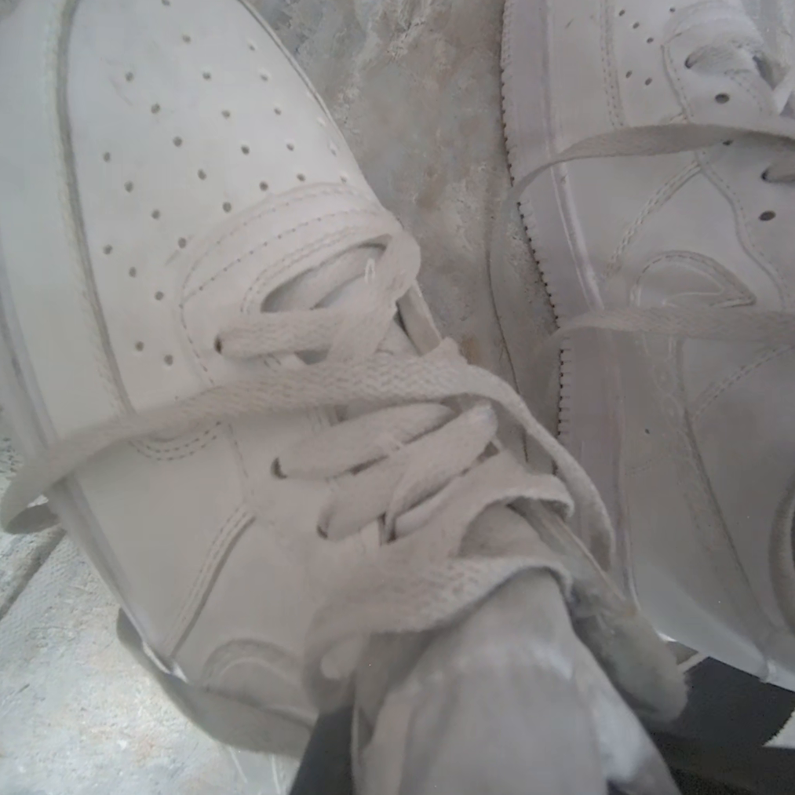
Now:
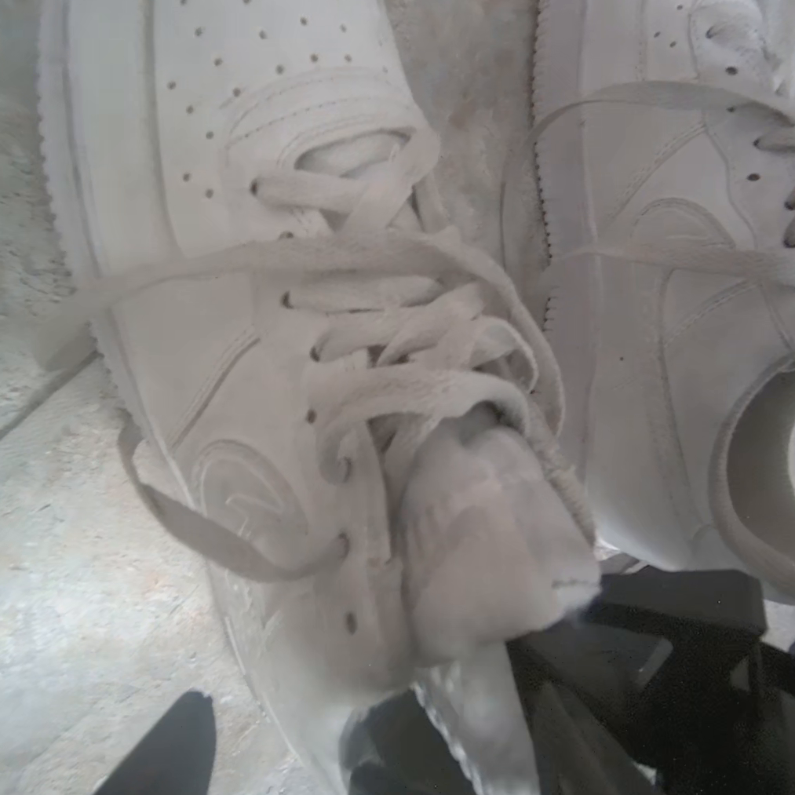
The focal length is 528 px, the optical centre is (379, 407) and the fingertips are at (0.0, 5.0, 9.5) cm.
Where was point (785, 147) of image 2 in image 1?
out of view
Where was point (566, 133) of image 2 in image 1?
[548, 191]
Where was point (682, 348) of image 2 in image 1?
[713, 422]
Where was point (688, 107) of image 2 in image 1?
[676, 150]
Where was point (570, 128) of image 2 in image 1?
[551, 185]
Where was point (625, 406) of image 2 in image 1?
[660, 487]
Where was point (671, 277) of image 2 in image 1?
[685, 343]
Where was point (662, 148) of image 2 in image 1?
[655, 195]
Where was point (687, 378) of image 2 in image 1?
[724, 458]
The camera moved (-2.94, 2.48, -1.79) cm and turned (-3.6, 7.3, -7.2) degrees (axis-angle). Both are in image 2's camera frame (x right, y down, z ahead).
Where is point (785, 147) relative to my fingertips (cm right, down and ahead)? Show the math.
Same point in image 1: out of view, so can't triangulate
Depth by eye ~ 17.2 cm
Right of the camera ~ 13.3 cm
Down from the camera ~ -8.0 cm
Offset = (right, down, depth) - fingertips = (13.3, -8.0, 17.2) - (0.0, 5.0, 9.5) = (13.3, -13.0, 7.7) cm
Between the fingers? no
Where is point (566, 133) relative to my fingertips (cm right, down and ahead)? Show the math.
Same point in image 1: (548, 191)
Lens distortion: small
Corrected for the turn = (548, 191) rotated by (3.6, -7.3, 7.2) degrees = (507, 179)
Disparity in x = 507 - 566 = -59 px
Pixels from centre = 507 - 379 = 128 px
Depth = (focal length * move right - pixels from centre * move ahead) / disparity = (528 * (-2.94) - 128 * (-1.79)) / (-59) = (-1552.32 - (-229.12)) / (-59) = -1323.2 / (-59) = 22.4 cm
Right of the camera ~ 8.0 cm
Down from the camera ~ -10.9 cm
Offset = (right, down, depth) - fingertips = (8.0, -10.9, 22.4) - (0.0, 5.0, 9.5) = (8.0, -15.9, 12.9) cm
Between the fingers? no
